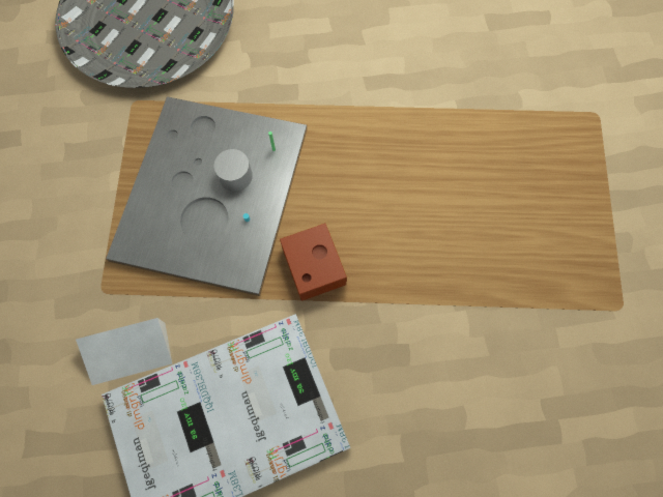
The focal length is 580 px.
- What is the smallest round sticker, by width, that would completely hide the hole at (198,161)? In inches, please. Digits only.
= 0.4
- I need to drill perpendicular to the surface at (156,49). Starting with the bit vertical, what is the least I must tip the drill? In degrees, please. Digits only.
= 0
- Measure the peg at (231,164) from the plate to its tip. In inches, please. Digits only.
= 1.1
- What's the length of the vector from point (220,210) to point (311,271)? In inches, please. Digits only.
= 5.3
